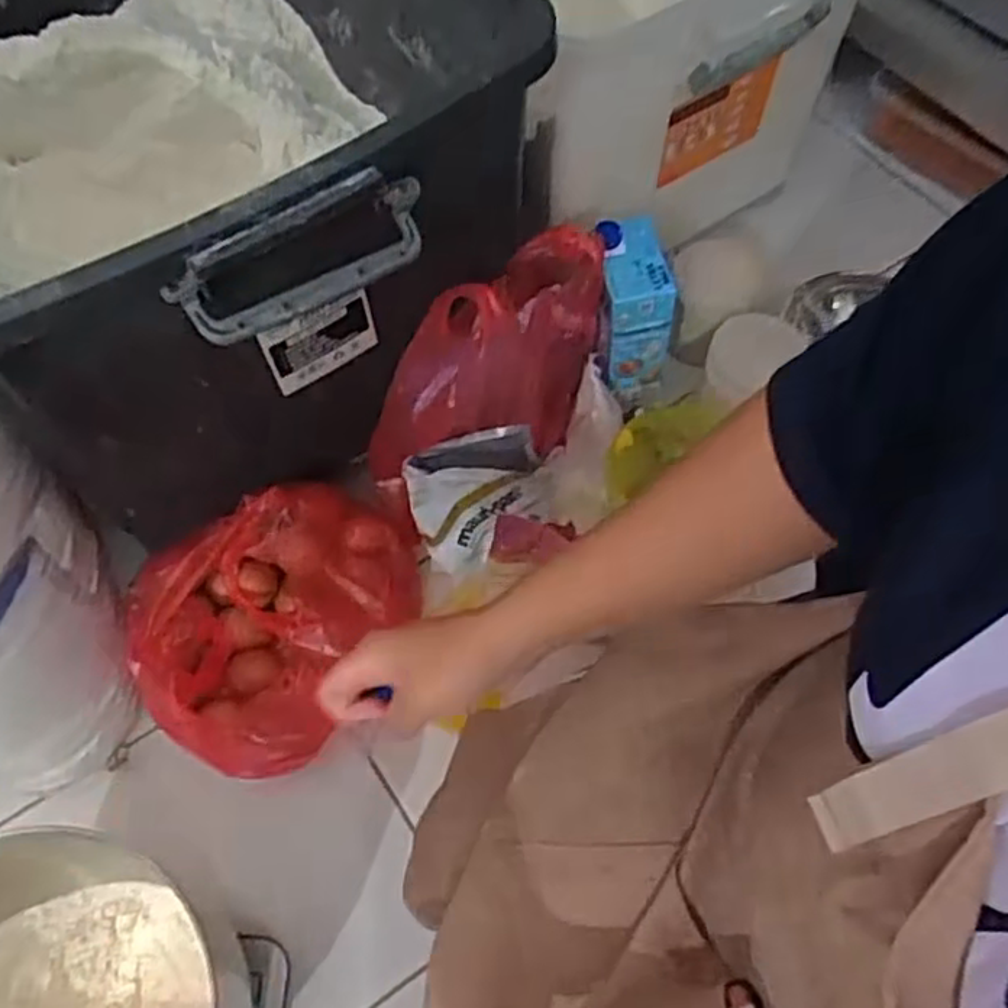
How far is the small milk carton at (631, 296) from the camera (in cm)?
83.7
